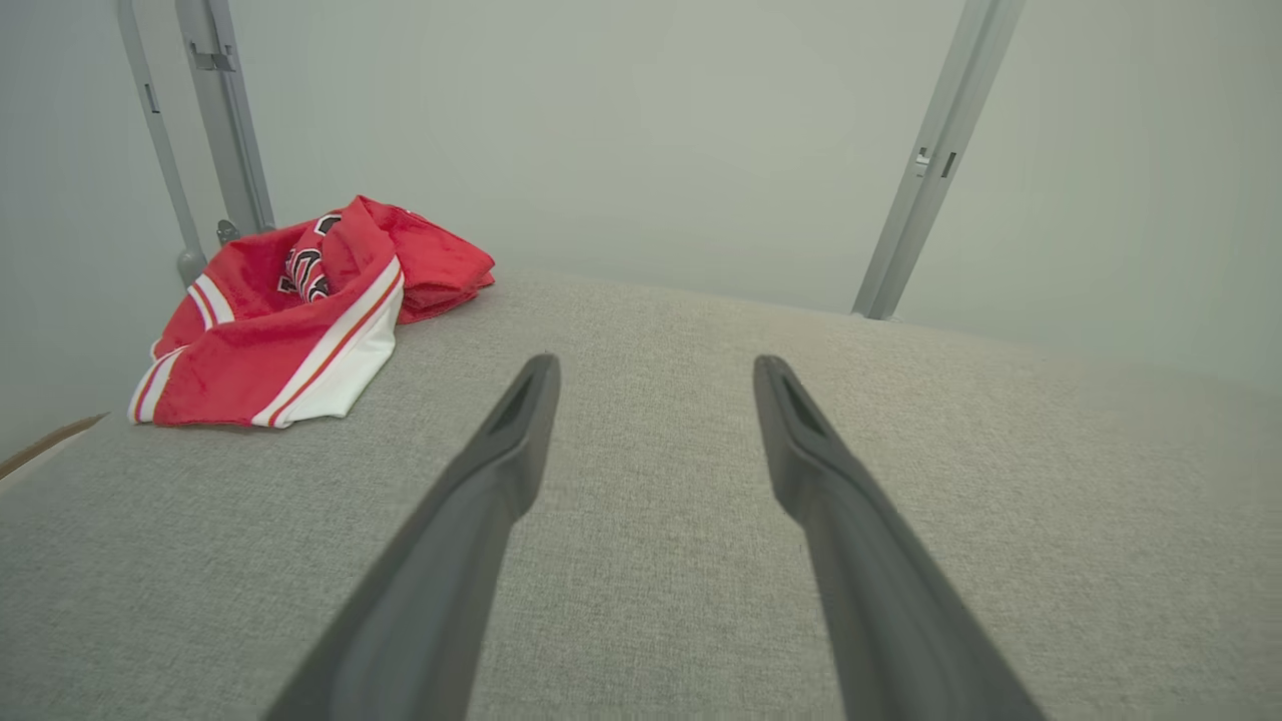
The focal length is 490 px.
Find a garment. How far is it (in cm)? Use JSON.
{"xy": [273, 346], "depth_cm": 29.3}
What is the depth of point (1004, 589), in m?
0.224
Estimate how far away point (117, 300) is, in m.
0.561
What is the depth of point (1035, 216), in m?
0.704
